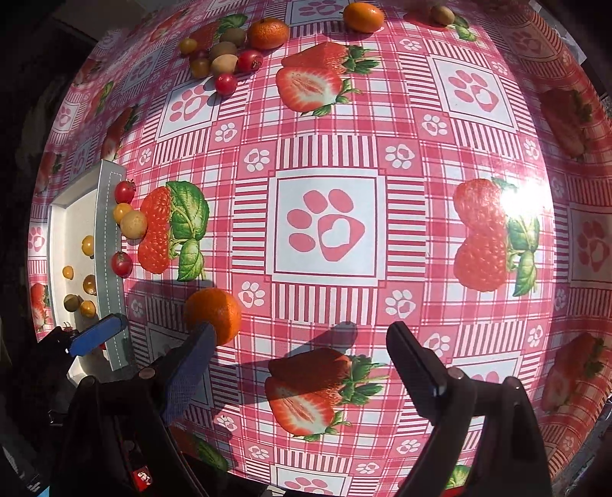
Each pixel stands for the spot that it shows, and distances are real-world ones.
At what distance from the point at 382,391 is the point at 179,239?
0.188 meters

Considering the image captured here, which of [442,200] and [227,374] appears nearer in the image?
[442,200]

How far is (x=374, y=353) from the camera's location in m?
0.139

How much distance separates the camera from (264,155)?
15.2 cm

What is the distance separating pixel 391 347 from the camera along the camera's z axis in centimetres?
10.3

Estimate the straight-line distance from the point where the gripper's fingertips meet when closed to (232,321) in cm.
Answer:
4.3

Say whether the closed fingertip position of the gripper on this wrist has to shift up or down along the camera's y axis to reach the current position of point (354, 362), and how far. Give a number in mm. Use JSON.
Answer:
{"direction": "down", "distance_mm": 30}

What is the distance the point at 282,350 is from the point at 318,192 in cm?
10.6

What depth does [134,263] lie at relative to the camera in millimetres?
184

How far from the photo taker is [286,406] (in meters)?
0.153

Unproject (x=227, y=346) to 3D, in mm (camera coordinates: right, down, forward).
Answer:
(-54, 64, 162)

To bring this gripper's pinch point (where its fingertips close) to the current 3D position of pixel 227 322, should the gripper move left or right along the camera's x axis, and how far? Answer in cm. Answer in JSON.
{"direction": "left", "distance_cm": 4.5}

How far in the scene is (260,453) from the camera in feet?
0.520

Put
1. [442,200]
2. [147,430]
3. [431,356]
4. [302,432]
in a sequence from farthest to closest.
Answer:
[302,432], [442,200], [431,356], [147,430]

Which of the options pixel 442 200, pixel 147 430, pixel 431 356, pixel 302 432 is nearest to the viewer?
pixel 147 430

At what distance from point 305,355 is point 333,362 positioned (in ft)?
0.064

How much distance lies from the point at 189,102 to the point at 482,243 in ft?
0.884

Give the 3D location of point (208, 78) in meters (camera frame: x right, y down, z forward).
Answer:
(-0.088, -0.175, 0.164)

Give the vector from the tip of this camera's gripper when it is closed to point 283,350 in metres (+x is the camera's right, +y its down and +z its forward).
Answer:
(-0.013, 0.025, 0.023)

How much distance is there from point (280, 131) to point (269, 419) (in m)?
0.219

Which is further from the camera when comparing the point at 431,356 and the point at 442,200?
the point at 442,200

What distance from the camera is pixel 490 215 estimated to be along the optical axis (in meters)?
0.118

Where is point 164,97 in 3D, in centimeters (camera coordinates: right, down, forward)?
(-14.6, -17.6, 17.7)

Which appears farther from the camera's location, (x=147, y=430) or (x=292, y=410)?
(x=292, y=410)

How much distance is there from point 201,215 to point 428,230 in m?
0.159

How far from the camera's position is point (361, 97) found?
13.5cm

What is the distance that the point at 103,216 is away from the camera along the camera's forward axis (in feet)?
0.538
